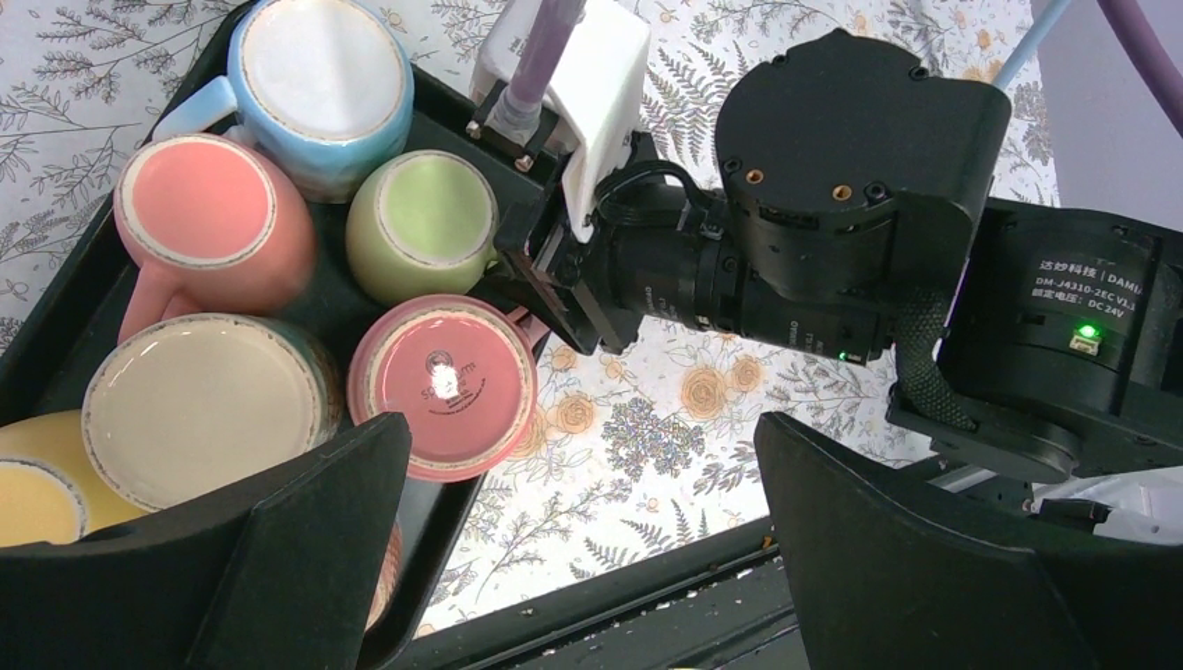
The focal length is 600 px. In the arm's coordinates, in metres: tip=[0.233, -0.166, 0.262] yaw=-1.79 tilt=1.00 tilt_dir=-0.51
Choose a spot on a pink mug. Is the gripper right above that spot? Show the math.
Pink mug: pixel (441, 369)
Where the gripper would land: (468, 399)
Error right in the image ~ -0.012 m
Error up in the image ~ 0.014 m
Image right, in the arm's axes = (cos(yaw), sin(yaw)) = (cos(-1.79), sin(-1.79)) = (-0.217, -0.976)
Image up, in the arm's axes = (-sin(yaw), cos(yaw)) = (0.976, -0.217)
Move = error right * image right + error up * image up = -0.012 * (-0.217, -0.976) + 0.014 * (0.976, -0.217) = (0.016, 0.009) m
New position = tip + move = (0.233, -0.166) + (0.016, 0.009) = (0.249, -0.157) m
Distance to move = sqrt(0.016**2 + 0.009**2) = 0.018 m
Lined up (within 0.02 m)? 0.018 < 0.02, so yes
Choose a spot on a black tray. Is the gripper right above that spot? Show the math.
Black tray: pixel (63, 342)
Where the gripper would land: (468, 399)
Error right in the image ~ -0.185 m
Error up in the image ~ 0.026 m
Image right, in the arm's axes = (cos(yaw), sin(yaw)) = (cos(-1.79), sin(-1.79)) = (-0.217, -0.976)
Image up, in the arm's axes = (-sin(yaw), cos(yaw)) = (0.976, -0.217)
Move = error right * image right + error up * image up = -0.185 * (-0.217, -0.976) + 0.026 * (0.976, -0.217) = (0.066, 0.175) m
New position = tip + move = (0.233, -0.166) + (0.066, 0.175) = (0.299, 0.009) m
Distance to move = sqrt(0.066**2 + 0.175**2) = 0.187 m
Lined up (within 0.02 m)? 0.187 >= 0.02, so no
